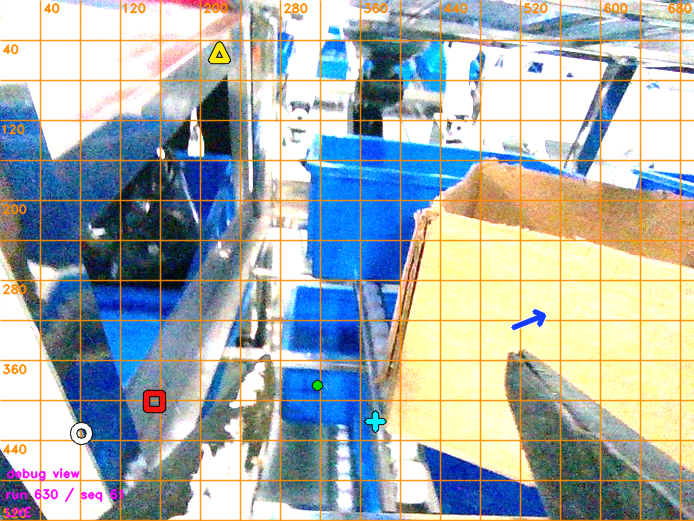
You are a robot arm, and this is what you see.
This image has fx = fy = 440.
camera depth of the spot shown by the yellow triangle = 604 mm
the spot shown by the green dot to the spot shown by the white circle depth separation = 657 mm
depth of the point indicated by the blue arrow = 288 mm
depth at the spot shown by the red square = 384 mm
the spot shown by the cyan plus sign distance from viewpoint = 406 mm
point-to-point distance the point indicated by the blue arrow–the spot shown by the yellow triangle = 552 mm
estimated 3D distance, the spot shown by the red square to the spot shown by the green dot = 487 mm
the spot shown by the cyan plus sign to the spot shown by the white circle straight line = 263 mm
